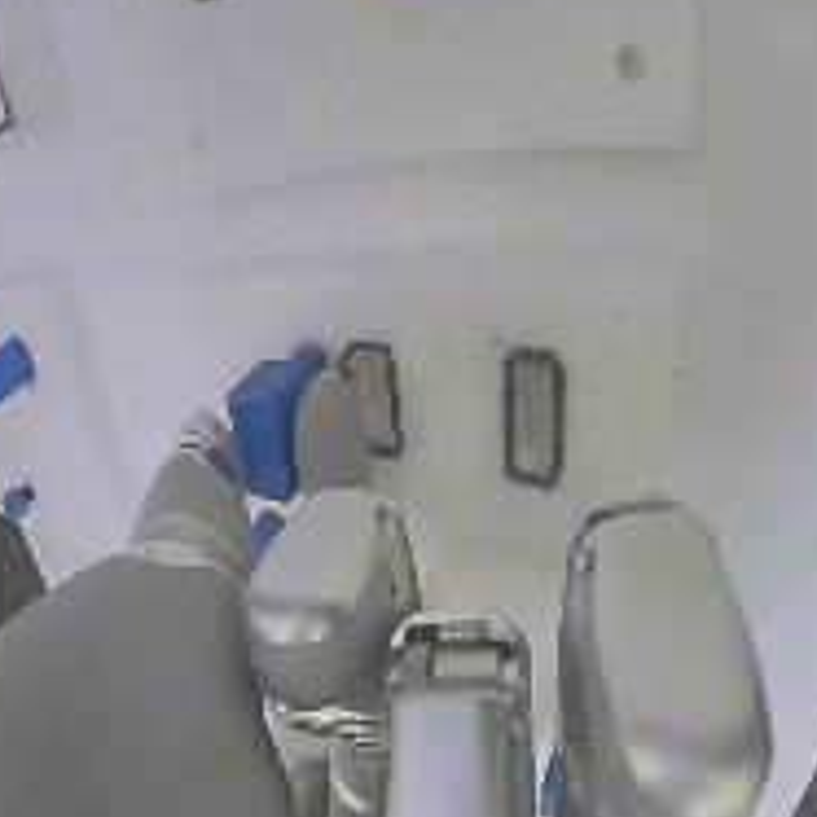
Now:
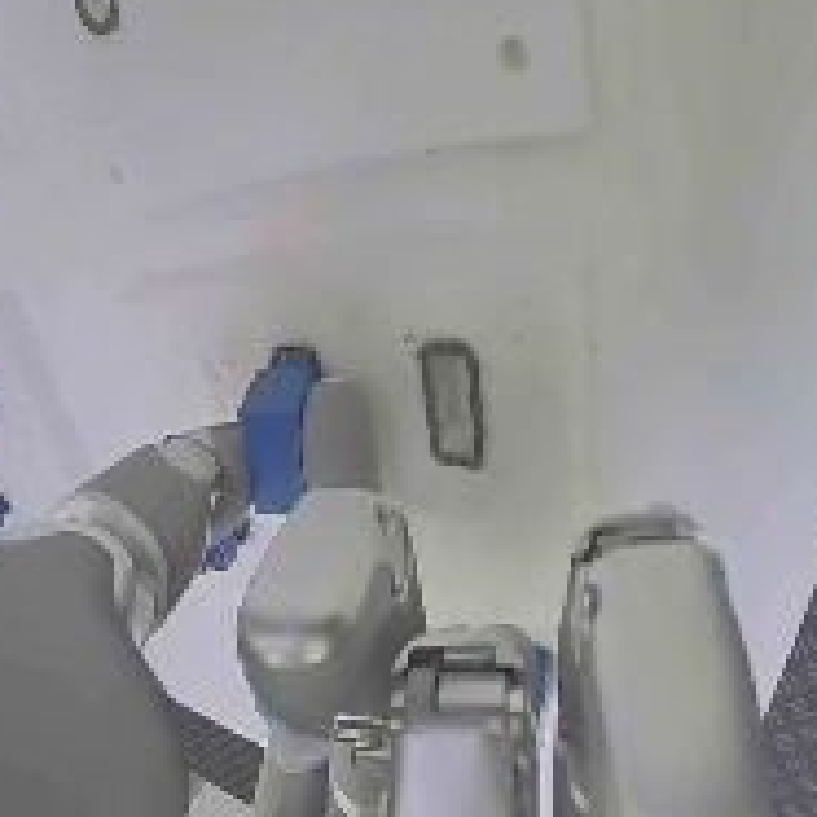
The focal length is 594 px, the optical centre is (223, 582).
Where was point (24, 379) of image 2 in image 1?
[67, 360]
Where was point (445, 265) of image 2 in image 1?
[539, 273]
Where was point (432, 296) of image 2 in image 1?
[523, 302]
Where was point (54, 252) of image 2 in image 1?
[120, 226]
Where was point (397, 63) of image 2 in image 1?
[512, 60]
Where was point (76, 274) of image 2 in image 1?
[140, 251]
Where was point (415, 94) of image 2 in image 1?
[527, 93]
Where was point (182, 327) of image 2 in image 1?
[249, 315]
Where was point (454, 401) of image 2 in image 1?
[535, 416]
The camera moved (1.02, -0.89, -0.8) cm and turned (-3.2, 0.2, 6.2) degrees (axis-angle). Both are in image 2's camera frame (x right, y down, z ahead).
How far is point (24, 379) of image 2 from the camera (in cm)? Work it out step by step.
Match in image 1: (67, 360)
Lens distortion: too large to triangulate
Depth ≈ 20.4 cm
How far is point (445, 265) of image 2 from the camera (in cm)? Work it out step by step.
Match in image 1: (539, 273)
Lens distortion: too large to triangulate
Depth ≈ 9.6 cm
